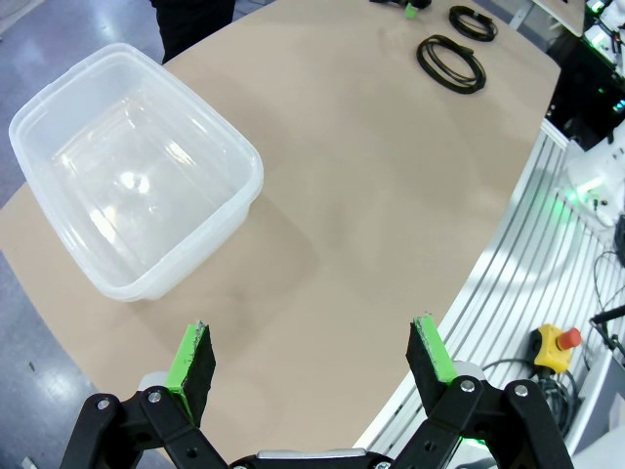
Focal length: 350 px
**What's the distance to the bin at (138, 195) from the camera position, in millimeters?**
433 millimeters.

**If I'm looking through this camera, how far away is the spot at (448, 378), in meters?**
0.101 meters.

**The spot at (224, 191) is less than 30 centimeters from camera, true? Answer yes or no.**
No.

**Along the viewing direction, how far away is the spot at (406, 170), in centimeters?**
51.2 centimeters.

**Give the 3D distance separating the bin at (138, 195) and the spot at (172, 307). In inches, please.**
6.2 inches.

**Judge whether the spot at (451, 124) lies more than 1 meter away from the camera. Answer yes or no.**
No.

